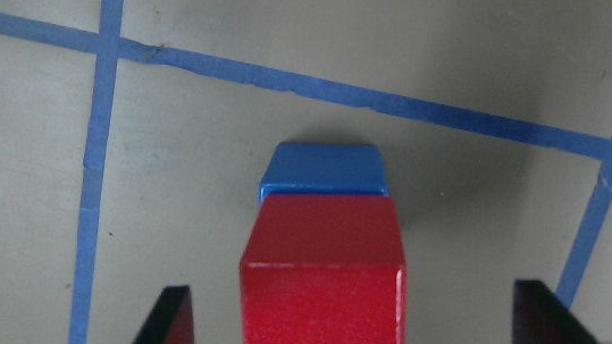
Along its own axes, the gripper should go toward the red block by 0.8 cm left and 1.1 cm up.
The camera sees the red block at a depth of 15.9 cm.
